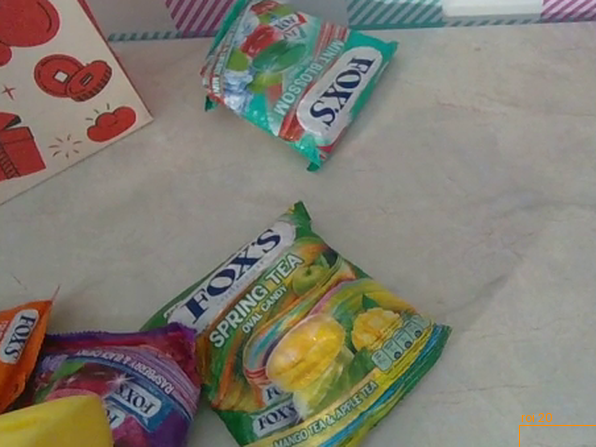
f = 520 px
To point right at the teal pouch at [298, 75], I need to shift 5 centimetres left and 0 centimetres up.
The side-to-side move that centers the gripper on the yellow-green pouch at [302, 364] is 3 centimetres left.
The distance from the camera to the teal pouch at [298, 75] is 40 centimetres.
